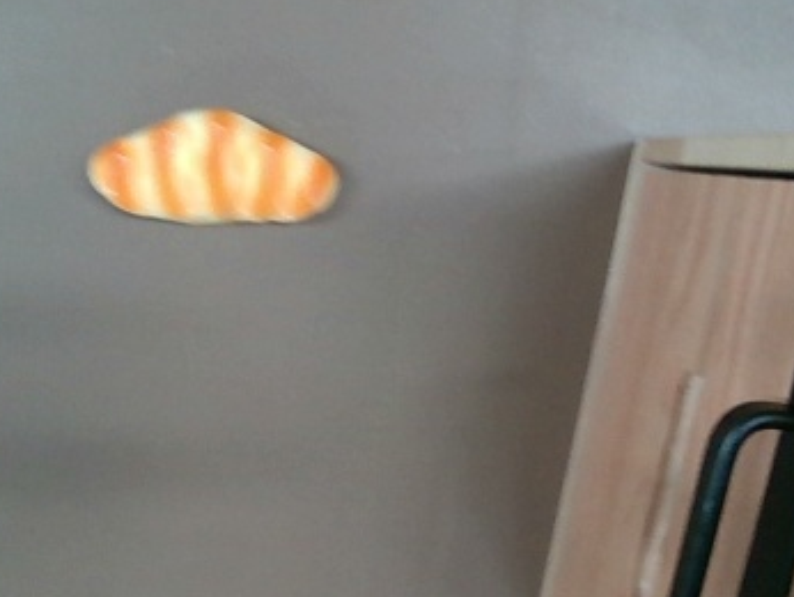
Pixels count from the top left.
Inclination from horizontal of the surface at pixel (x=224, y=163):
9 deg
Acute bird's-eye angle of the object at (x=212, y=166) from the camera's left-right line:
0 deg
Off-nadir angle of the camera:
10 deg
